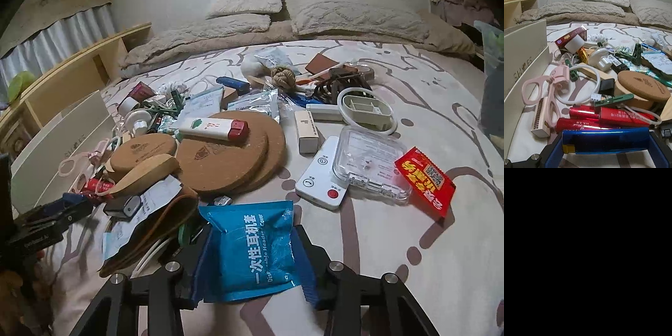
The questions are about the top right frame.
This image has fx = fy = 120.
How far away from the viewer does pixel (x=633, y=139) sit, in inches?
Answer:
3.5 inches
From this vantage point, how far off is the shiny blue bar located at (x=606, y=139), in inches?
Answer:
3.6 inches
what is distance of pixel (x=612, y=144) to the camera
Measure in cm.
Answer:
9.1 centimeters
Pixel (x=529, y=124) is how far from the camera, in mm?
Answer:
145 millimeters
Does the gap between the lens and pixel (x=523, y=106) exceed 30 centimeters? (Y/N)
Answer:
N
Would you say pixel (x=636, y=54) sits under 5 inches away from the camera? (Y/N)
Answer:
N
